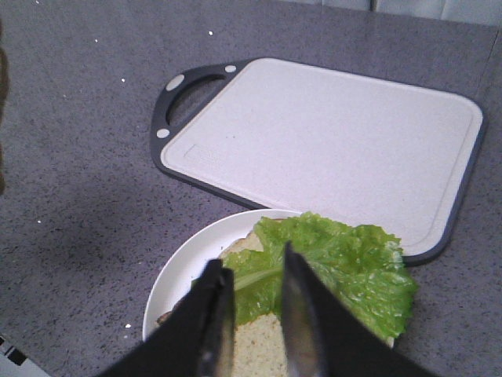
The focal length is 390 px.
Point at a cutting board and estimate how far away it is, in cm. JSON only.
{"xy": [356, 149], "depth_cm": 41.0}
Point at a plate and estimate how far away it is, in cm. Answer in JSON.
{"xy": [185, 266], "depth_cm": 33.2}
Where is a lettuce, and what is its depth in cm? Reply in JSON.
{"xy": [356, 261], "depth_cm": 28.2}
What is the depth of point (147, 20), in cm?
71.3
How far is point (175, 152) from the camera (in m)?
0.442
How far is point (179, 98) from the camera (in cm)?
51.6
